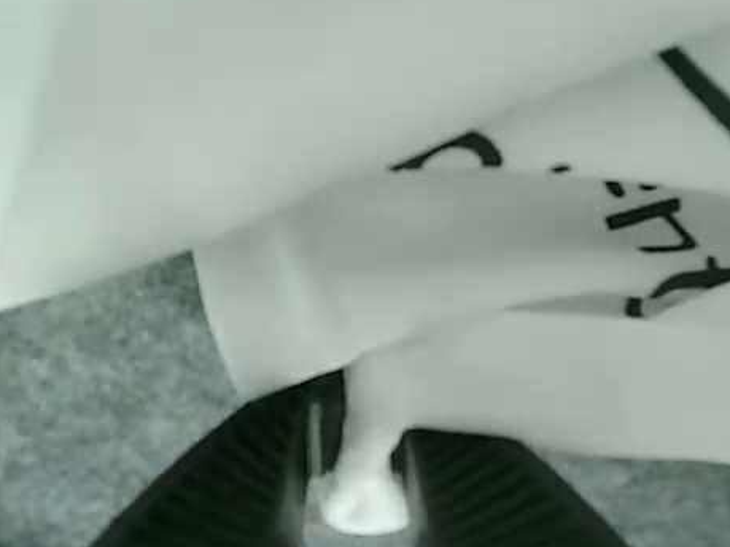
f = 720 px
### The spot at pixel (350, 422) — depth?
Around 14.1 centimetres.

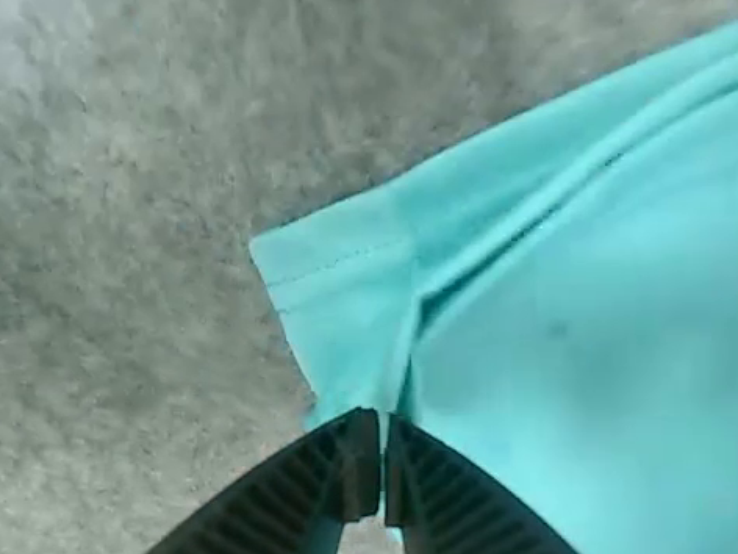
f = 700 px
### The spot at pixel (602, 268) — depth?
Around 15.6 centimetres.

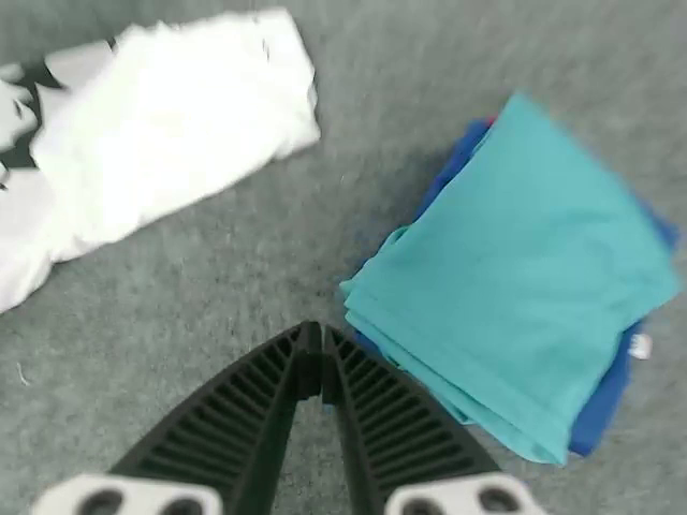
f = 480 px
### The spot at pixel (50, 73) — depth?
Around 29.5 centimetres.

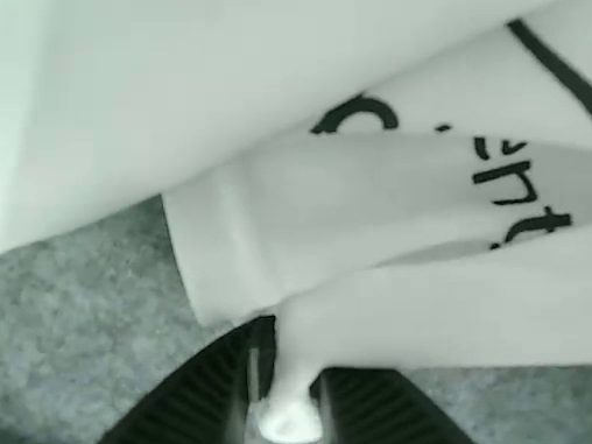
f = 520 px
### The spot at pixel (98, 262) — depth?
Around 12.1 centimetres.

